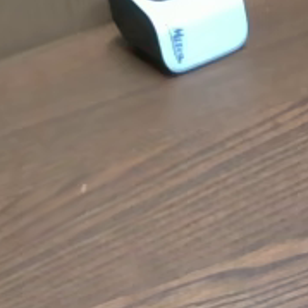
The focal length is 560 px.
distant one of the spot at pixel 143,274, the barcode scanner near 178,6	the barcode scanner near 178,6
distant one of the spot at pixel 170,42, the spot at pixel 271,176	the spot at pixel 170,42
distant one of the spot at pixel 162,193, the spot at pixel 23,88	the spot at pixel 23,88
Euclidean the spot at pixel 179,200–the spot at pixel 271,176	61 millimeters
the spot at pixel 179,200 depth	380 millimeters
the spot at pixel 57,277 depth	334 millimeters
